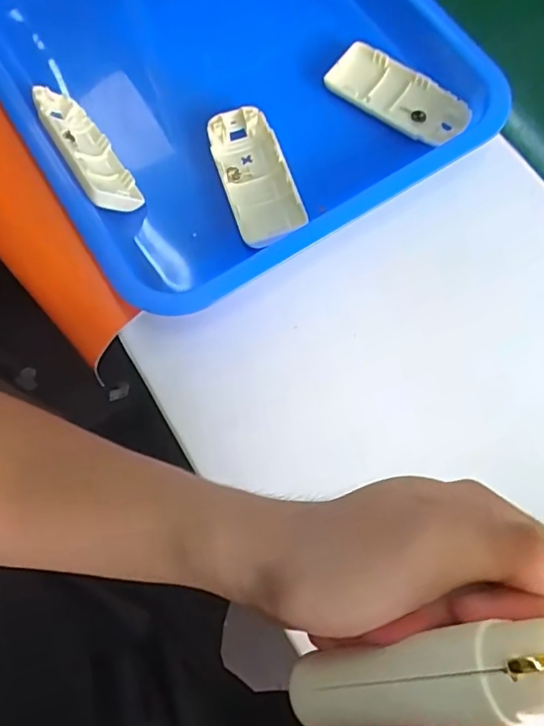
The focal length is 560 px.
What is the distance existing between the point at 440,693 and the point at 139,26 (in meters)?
0.664

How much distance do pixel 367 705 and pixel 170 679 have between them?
0.293m

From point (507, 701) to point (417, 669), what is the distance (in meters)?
0.027

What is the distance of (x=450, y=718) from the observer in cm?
16.3

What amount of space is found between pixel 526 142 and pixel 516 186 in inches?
48.73

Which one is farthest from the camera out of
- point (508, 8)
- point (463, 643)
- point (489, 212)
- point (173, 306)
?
point (508, 8)

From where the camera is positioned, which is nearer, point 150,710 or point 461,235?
point 150,710

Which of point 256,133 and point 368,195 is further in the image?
point 256,133

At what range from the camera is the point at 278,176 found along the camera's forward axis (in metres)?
0.394

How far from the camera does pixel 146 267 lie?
41.7 centimetres

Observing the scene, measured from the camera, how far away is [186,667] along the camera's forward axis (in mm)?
443

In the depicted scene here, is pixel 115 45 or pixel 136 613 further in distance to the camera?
pixel 115 45

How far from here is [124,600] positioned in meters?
0.410

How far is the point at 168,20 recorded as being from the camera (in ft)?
2.053

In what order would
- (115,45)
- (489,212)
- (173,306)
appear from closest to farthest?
1. (173,306)
2. (489,212)
3. (115,45)

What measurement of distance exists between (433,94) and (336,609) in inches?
14.58

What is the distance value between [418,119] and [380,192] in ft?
0.307

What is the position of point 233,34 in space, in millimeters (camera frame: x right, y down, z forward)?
(-47, -399, 684)

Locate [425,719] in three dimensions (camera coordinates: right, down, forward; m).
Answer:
(0.046, 0.108, 0.169)

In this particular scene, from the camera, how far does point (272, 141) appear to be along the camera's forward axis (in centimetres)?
39.5

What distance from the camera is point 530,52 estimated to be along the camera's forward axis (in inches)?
50.73

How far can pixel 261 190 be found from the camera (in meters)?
0.396

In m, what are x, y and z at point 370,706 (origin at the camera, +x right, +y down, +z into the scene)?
(0.032, 0.111, 0.181)
